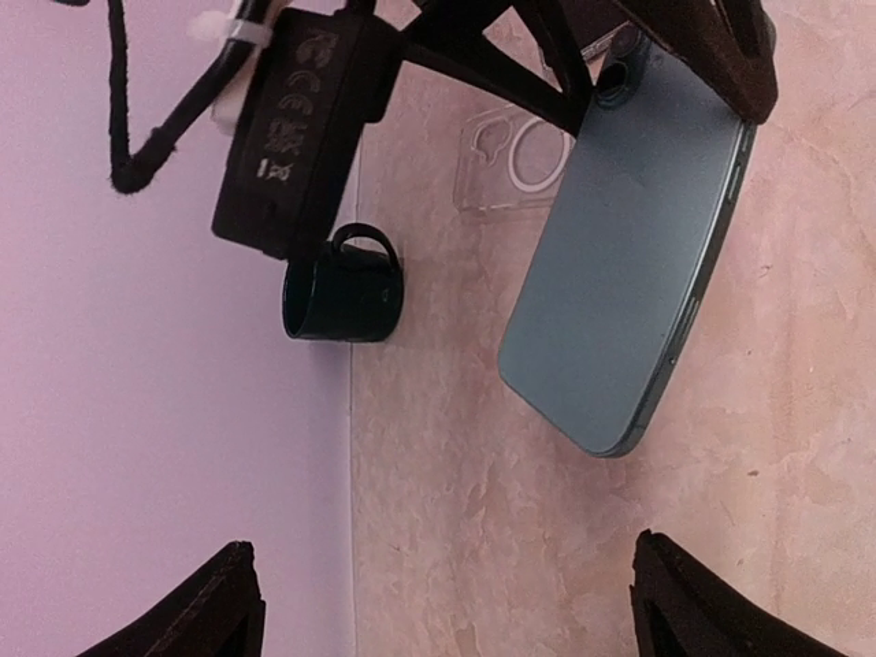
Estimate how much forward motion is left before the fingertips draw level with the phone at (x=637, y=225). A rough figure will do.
0.07 m more.
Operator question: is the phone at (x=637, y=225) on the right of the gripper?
Yes.
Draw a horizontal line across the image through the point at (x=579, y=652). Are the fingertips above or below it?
The fingertips appear above the point at (x=579, y=652) in the image.
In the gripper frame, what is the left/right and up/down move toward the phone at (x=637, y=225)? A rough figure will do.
Move 0.06 m right and 0.06 m up.
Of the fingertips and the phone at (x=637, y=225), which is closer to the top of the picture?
The phone at (x=637, y=225) is nearer the top of the picture than the fingertips.
